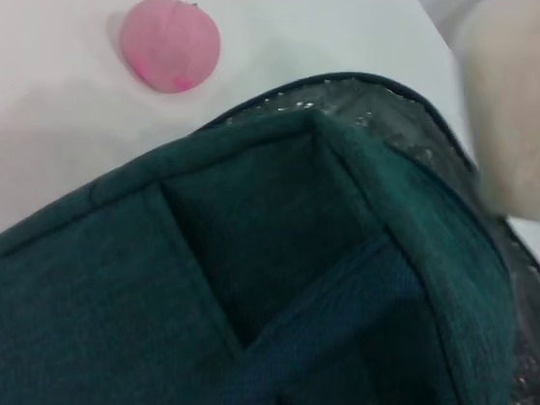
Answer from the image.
**Question:** To grasp the peach, what opening width is needed (centimetres)? A rough figure will do.
**Answer:** approx. 7 cm

**Question:** What depth does the camera see the peach at (centimetres)? A rough figure will do.
**Answer:** approx. 39 cm

